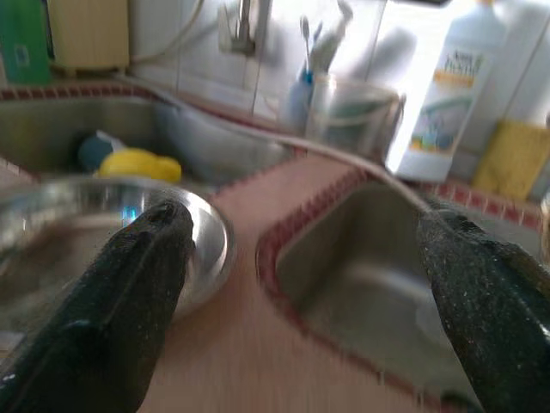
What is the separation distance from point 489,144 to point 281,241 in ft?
1.100

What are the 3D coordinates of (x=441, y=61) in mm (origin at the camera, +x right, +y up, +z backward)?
(183, 153, -377)

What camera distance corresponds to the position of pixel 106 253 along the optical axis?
6.8 centimetres

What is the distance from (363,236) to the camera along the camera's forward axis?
472 mm

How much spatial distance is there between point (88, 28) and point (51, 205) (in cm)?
54.9

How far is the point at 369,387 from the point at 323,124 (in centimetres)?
34.8

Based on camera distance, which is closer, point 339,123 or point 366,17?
point 339,123

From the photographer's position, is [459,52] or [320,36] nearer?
[459,52]

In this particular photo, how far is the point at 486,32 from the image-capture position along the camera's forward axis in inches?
14.24

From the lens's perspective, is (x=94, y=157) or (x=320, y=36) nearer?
(x=320, y=36)

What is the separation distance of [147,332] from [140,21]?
0.792 metres

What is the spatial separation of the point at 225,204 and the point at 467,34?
0.311m

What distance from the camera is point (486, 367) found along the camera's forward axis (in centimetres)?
6.9

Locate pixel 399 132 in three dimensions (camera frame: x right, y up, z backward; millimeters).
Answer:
(157, 87, -434)

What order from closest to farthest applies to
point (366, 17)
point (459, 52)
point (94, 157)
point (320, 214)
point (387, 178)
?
1. point (320, 214)
2. point (459, 52)
3. point (387, 178)
4. point (366, 17)
5. point (94, 157)

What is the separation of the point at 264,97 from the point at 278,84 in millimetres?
36

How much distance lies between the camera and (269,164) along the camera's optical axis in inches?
21.13

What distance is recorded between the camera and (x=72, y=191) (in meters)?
0.229

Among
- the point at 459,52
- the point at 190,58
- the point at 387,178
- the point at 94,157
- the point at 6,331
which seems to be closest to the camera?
the point at 6,331

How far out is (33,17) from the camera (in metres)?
0.516

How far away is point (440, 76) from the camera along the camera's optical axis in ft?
1.257

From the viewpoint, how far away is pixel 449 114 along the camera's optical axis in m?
0.401

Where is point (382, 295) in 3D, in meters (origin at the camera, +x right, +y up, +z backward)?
(0.147, -0.127, -0.467)
